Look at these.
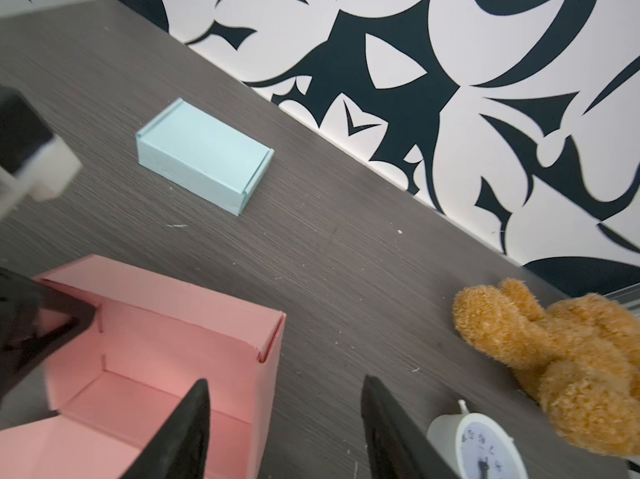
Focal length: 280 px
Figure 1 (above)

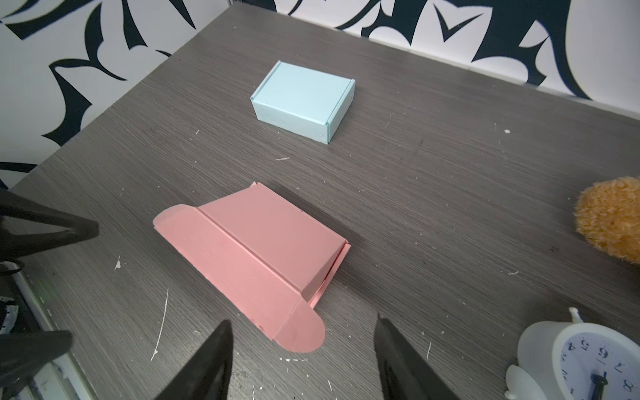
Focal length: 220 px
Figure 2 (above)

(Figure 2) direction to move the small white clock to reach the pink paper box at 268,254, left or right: left
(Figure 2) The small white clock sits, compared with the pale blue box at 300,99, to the right in the photo.
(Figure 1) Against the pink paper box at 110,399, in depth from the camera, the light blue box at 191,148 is farther.
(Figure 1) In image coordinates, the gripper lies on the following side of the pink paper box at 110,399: right.
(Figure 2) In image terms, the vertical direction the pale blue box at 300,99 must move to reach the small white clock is down.
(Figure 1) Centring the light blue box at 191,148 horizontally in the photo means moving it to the right.
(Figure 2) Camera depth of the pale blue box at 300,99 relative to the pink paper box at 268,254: farther.
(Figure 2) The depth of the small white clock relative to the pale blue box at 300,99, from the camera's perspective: closer.
